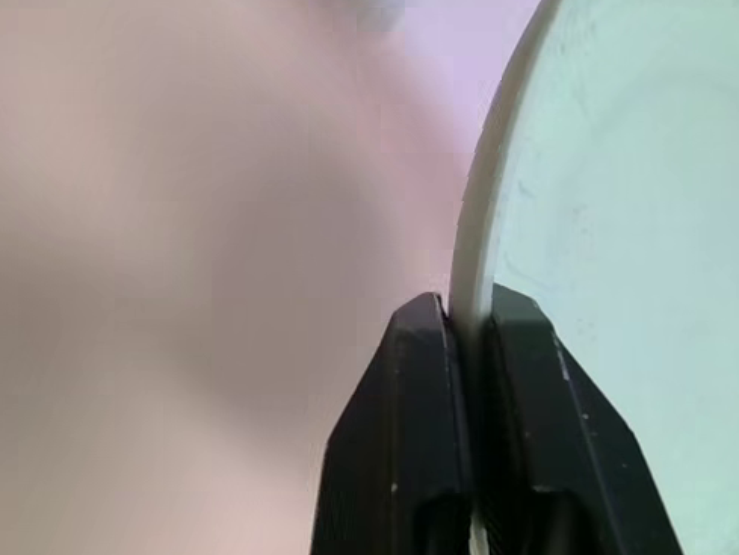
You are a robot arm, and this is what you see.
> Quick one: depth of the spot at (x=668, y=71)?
131 millimeters.
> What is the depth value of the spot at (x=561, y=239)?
117 millimeters.
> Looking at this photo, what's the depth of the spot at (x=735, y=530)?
150 millimeters.
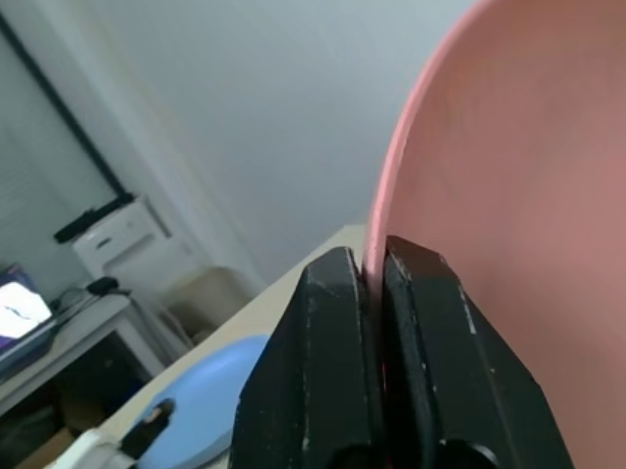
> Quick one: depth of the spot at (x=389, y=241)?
88 millimeters.
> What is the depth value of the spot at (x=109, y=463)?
247 millimeters.
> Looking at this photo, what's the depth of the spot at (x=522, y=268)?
123 millimeters.
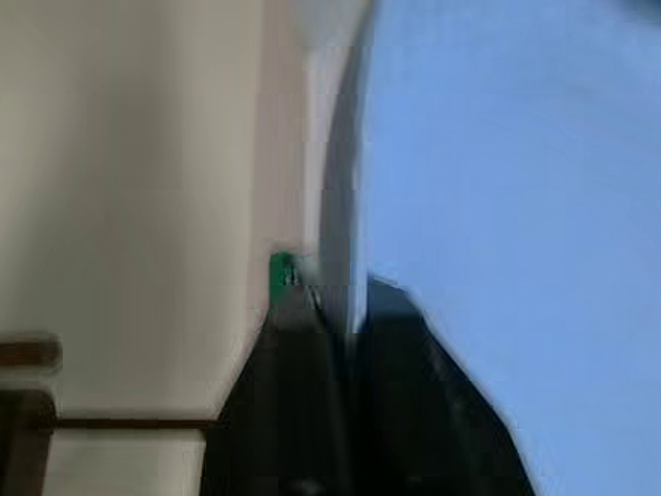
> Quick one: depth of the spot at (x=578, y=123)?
155 millimeters.
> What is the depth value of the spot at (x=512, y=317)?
129 millimeters.
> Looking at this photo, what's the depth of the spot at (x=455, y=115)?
128 millimeters.
